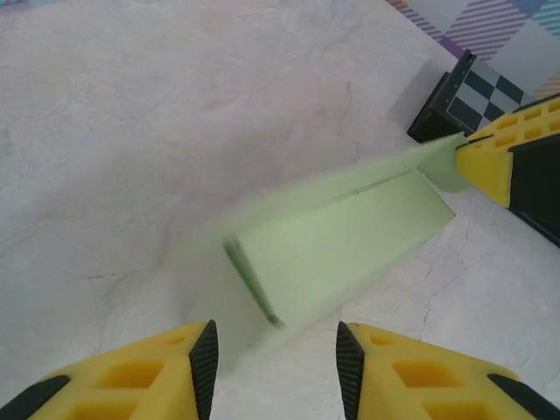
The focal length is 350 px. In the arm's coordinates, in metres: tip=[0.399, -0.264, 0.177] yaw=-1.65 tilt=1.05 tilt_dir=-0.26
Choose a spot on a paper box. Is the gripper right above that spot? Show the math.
Paper box: at (350, 241)
Spot straight below the gripper: (204, 390)
Gap right in the image: about 0.051 m
Gap up in the image: about 0.059 m
Image right, in the arm's axes = (cos(yaw), sin(yaw)) = (cos(-1.65), sin(-1.65)) = (-0.079, -0.997)
Image up, in the arm's axes = (-sin(yaw), cos(yaw)) = (0.997, -0.079)
Move = gap right * image right + gap up * image up = 0.051 * (-0.079, -0.997) + 0.059 * (0.997, -0.079) = (0.055, -0.056) m
New position = tip + move = (0.399, -0.264) + (0.055, -0.056) = (0.454, -0.320) m
Distance to move = sqrt(0.055^2 + (-0.056)^2) = 0.078 m
Lined up (within 0.02 m)? 0.078 >= 0.02, so no
